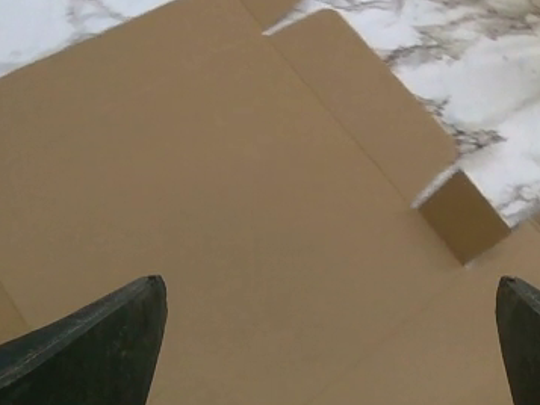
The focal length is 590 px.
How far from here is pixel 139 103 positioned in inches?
17.44

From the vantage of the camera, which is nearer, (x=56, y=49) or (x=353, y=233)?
(x=353, y=233)

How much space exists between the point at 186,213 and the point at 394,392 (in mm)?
182

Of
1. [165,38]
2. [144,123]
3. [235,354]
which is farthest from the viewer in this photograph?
[165,38]

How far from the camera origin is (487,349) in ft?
1.280

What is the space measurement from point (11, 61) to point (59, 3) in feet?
0.197

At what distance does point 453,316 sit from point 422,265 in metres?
0.042

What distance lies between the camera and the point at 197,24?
1.559ft

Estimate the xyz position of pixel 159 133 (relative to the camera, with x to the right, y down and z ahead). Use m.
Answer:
(-0.077, -0.048, 0.435)

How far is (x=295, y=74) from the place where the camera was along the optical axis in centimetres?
46.6

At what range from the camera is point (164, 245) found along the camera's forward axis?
0.403 meters

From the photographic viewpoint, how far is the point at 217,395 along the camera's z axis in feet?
1.203

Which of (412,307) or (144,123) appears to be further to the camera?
(144,123)

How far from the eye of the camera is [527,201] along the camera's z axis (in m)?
0.439

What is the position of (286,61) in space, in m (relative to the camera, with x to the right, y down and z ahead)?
(0.014, -0.111, 0.470)

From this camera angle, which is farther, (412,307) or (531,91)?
(531,91)

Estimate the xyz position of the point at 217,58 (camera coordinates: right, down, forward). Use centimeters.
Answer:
(-3.9, -11.0, 46.5)

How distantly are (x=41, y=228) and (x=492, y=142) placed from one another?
1.096 ft

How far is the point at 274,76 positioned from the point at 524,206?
0.715 ft

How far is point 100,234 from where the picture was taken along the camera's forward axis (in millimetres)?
402

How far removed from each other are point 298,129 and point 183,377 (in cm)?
19.4

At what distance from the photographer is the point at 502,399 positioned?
14.87 inches

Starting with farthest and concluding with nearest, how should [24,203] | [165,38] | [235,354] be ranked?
[165,38] > [24,203] > [235,354]
